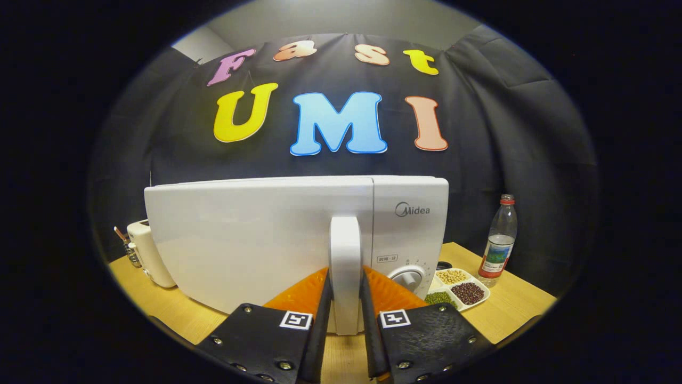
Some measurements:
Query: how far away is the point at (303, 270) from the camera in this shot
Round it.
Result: 13 cm
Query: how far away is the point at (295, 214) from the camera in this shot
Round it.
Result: 13 cm
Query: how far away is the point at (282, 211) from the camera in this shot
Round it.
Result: 12 cm
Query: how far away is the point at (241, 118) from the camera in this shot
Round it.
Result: 54 cm
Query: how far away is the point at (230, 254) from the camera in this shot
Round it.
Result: 13 cm
